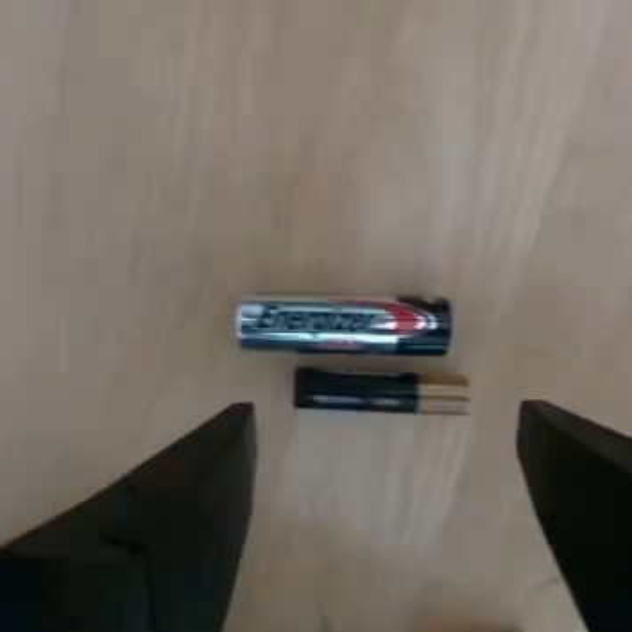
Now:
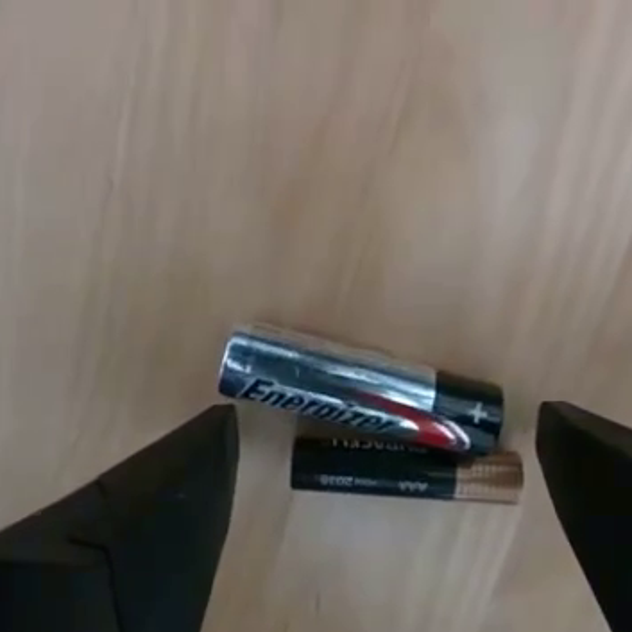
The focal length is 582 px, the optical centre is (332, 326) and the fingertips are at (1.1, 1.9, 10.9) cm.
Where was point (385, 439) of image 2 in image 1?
[364, 364]
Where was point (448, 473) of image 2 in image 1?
[412, 390]
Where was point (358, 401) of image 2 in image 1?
[341, 329]
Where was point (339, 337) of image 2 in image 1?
[323, 292]
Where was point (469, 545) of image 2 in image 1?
[432, 452]
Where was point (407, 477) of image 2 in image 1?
[381, 394]
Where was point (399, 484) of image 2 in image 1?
[375, 401]
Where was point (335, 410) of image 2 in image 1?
[326, 341]
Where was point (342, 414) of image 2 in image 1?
[331, 343]
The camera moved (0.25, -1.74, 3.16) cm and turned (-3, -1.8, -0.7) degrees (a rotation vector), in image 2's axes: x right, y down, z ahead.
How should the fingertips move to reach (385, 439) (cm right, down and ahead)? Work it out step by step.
Same point in image 1: (364, 364)
Lens distortion: small
Without the rotation = (364, 364) rotated by (3, 1.8, 0.7) degrees = (382, 334)
Parallax in y = 334 - 439 = -105 px
Pixels from centre = 334 - 326 = 8 px
Depth = (focal length × move down - pixels from centre × move ahead) / parallax = (582 × (-1.74) - 8 × 3.16) / (-105) = (-1012.68 - 25.28) / (-105) = -1037.96 / (-105) = 9.9 cm
Right of the camera = (x - centre x) × depth / focal length = (385 - 332) × 9.9 / 582 = 0.9 cm
Down from the camera = (y - centre y) × depth / focal length = (439 - 326) × 9.9 / 582 = 1.9 cm
Offset = (right, down, depth) - fingertips = (0.9, 1.9, 9.9) - (1.1, 1.9, 10.9) = (-0.2, 0.0, -1.0) cm
If I closed now, would that point be between the fingertips? yes
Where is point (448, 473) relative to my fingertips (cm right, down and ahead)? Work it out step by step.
Same point in image 1: (412, 390)
Lens distortion: small
Without the rotation = (412, 390) rotated by (3, 1.8, 0.7) degrees = (430, 361)
Parallax in y = 361 - 473 = -112 px
Pixels from centre = 361 - 326 = 35 px
Depth = (focal length × move down - pixels from centre × move ahead) / parallax = (582 × (-1.74) - 35 × 3.16) / (-112) = (-1012.68 - 110.6) / (-112) = -1123.28 / (-112) = 10.0 cm
Right of the camera = (x - centre x) × depth / focal length = (448 - 332) × 10.0 / 582 = 2.0 cm
Down from the camera = (y - centre y) × depth / focal length = (473 - 326) × 10.0 / 582 = 2.5 cm
Offset = (right, down, depth) - fingertips = (2.0, 2.5, 10.0) - (1.1, 1.9, 10.9) = (0.9, 0.6, -0.9) cm
If I closed now, would that point be between the fingertips? yes
